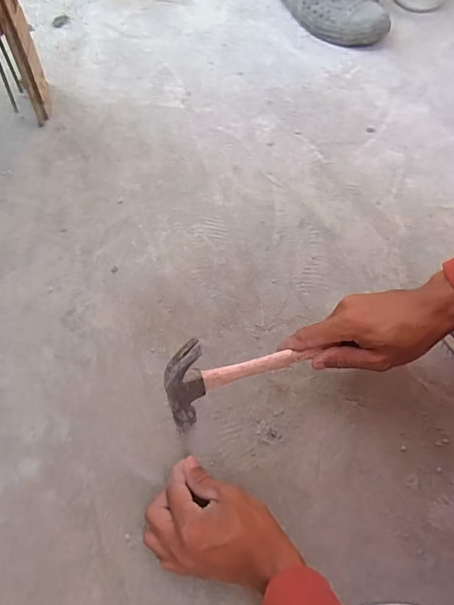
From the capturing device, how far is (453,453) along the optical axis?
1.687 feet

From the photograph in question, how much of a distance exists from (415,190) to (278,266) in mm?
229

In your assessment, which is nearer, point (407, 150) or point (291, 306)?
point (291, 306)

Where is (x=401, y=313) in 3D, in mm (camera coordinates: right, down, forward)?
(162, 11, 443)

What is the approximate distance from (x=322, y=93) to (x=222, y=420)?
0.511 meters

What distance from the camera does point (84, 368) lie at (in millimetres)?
517

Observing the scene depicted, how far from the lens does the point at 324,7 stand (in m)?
0.732

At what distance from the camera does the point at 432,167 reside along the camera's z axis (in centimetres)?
66.8

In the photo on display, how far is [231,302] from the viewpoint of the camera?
562 mm

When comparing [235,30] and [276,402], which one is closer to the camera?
[276,402]

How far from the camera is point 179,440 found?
0.487 meters

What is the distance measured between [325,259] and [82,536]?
426 millimetres

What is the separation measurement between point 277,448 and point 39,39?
717 millimetres

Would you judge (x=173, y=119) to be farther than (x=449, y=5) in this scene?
No

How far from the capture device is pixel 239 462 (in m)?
0.486

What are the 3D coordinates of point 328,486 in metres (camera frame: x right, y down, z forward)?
(0.106, 0.195, 0.492)

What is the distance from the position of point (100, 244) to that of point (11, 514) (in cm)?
32.5

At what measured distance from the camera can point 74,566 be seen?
1.441 feet

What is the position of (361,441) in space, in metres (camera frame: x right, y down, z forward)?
(0.145, 0.153, 0.511)

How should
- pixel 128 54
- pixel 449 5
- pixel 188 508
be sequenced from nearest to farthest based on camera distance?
pixel 188 508 → pixel 128 54 → pixel 449 5

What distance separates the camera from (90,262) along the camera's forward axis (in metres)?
0.568

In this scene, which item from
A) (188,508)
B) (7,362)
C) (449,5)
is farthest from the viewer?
(449,5)

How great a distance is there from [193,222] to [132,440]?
0.932ft
